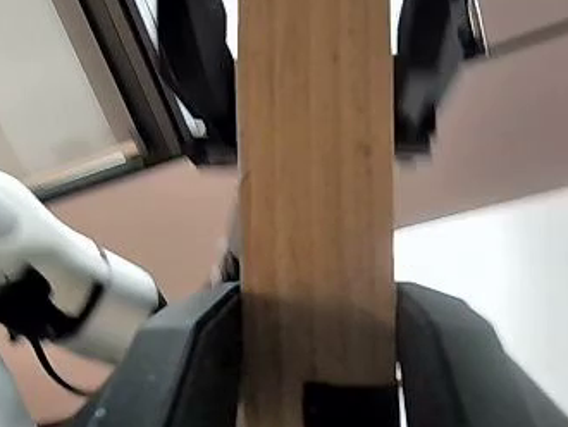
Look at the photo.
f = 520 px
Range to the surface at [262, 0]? 11.3 centimeters
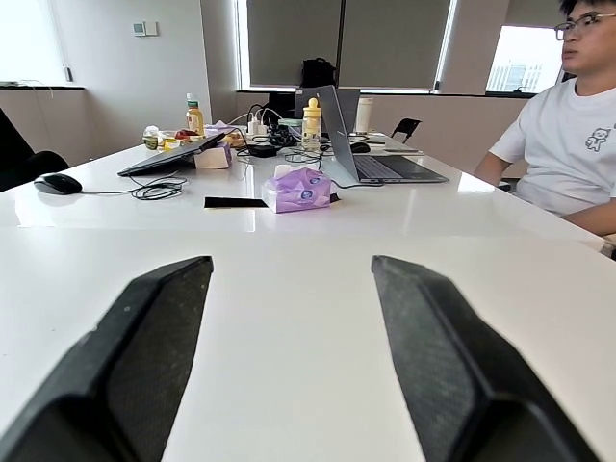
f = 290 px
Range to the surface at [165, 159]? 74.4 centimeters
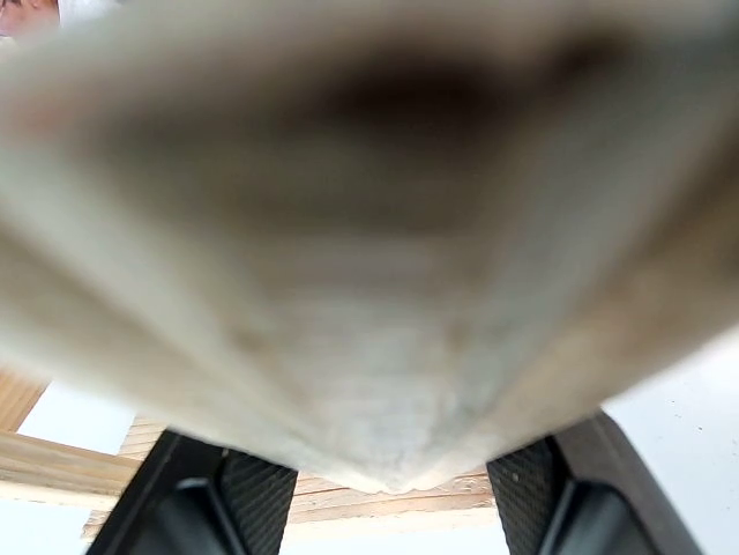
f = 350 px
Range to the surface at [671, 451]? 19.2 centimeters
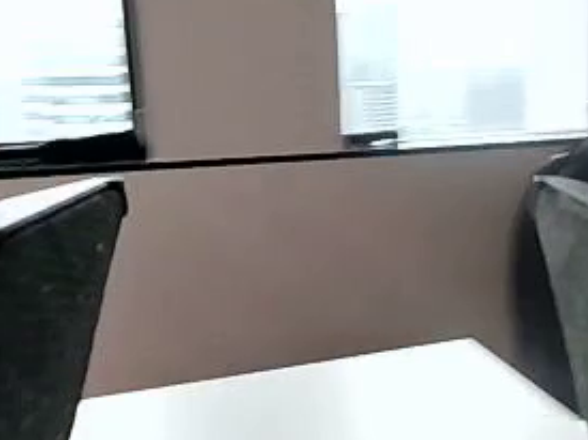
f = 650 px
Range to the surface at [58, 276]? 8.4 centimeters
